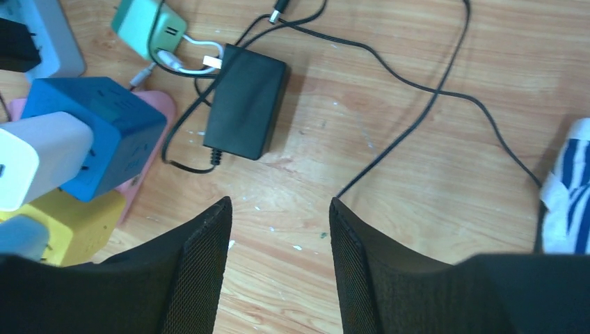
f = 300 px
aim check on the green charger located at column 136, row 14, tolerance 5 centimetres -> no
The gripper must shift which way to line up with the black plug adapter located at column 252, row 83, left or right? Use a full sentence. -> Relative to my fingers, the black plug adapter located at column 252, row 83 is on my left.
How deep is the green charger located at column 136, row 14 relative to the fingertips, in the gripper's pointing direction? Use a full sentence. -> The fingertips would draw level with the green charger located at column 136, row 14 after a forward move of 14.9 centimetres.
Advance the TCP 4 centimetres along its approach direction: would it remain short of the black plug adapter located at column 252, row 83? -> yes
